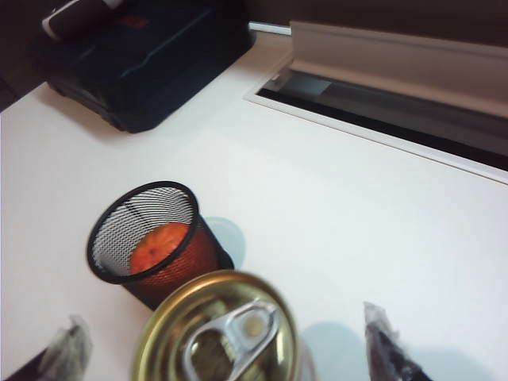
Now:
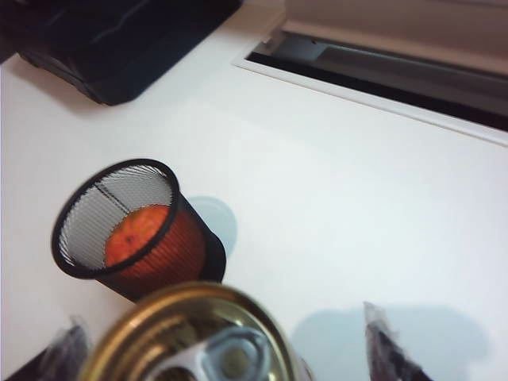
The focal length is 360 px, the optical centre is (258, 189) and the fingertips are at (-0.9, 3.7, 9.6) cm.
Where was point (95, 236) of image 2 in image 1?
[121, 248]
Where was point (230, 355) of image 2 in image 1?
[251, 321]
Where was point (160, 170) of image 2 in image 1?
[183, 191]
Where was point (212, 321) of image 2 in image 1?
[238, 299]
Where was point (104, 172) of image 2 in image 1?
[132, 192]
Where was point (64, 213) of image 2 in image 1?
[97, 227]
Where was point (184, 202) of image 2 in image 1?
[202, 220]
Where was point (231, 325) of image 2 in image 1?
[252, 301]
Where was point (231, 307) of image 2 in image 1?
[252, 287]
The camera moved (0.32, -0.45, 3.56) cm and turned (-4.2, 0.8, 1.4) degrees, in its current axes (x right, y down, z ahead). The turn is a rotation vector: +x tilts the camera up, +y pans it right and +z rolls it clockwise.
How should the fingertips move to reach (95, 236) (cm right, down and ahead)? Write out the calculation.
In image 1: (121, 248)
Lens distortion: small
With the camera's turn undone = (121, 248) rotated by (4.2, -0.8, -1.4) degrees = (118, 225)
Shift in x = 118 − 95 = 23 px
Pixels from centre = 118 − 258 = -140 px
Depth = (focal length × move right − pixels from centre × move ahead) / shift = (360 × 0.32 − (-140) × 3.56) / 23 = (115.2 − (-498.4)) / 23 = 613.6 / 23 = 26.7 cm
Right of the camera = (x − centre x) × depth / focal length = (95 − 258) × 26.7 / 360 = -12.1 cm
Down from the camera = (y − centre y) × depth / focal length = (236 − 189) × 26.7 / 360 = 3.5 cm
From the fingertips = (right, down, depth) − fingertips = (-12.1, 3.5, 26.7) − (-0.9, 3.7, 9.6) = (-11.2, -0.2, 17.1) cm
Between the fingers? no
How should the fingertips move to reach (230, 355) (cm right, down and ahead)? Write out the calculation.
In image 1: (251, 321)
Lens distortion: small
With the camera's turn undone = (251, 321) rotated by (4.2, -0.8, -1.4) degrees = (249, 292)
Shift in y = 292 − 355 = -63 px
Pixels from centre = 292 − 189 = 103 px
Depth = (focal length × move down − pixels from centre × move ahead) / shift = (360 × (-0.45) − 103 × 3.56) / (-63) = (-162 − 366.68) / (-63) = -528.68 / (-63) = 8.4 cm
Right of the camera = (x − centre x) × depth / focal length = (230 − 258) × 8.4 / 360 = -0.7 cm
Down from the camera = (y − centre y) × depth / focal length = (355 − 189) × 8.4 / 360 = 3.9 cm
From the fingertips = (right, down, depth) − fingertips = (-0.7, 3.9, 8.4) − (-0.9, 3.7, 9.6) = (0.2, 0.2, -1.2) cm
Between the fingers? yes
